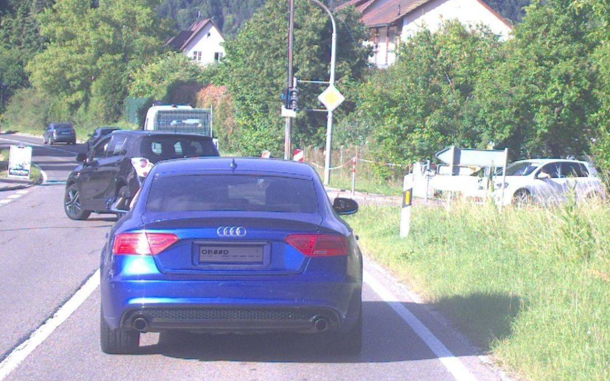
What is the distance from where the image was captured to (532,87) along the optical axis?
54077mm

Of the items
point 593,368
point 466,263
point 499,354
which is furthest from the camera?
point 466,263

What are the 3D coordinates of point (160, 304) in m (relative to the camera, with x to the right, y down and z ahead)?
(-0.92, 0.72, 12.32)

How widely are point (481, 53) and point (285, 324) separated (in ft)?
184

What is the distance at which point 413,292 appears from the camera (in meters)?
19.4

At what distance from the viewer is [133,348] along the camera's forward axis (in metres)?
13.0

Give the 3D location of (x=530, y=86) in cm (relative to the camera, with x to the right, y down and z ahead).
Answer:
(638, -291, 5402)

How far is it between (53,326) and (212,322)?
3374 millimetres

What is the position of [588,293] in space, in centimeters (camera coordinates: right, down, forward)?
(239, 86, 1610)

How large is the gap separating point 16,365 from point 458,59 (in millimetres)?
51883

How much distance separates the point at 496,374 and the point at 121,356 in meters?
2.52

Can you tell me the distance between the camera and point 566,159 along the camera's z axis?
5068 cm

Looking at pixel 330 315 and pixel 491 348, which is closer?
pixel 330 315

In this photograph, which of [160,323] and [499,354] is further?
[499,354]

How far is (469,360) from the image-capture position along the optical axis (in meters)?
13.4

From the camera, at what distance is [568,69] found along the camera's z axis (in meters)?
53.6

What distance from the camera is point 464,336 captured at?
15.0 meters

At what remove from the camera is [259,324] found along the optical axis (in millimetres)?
12306

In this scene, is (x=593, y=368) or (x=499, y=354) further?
(x=499, y=354)

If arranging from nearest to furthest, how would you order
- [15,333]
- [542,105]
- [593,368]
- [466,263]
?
1. [593,368]
2. [15,333]
3. [466,263]
4. [542,105]

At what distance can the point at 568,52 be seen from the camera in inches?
2150

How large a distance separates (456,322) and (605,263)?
3778 mm

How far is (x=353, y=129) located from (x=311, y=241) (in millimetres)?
59355
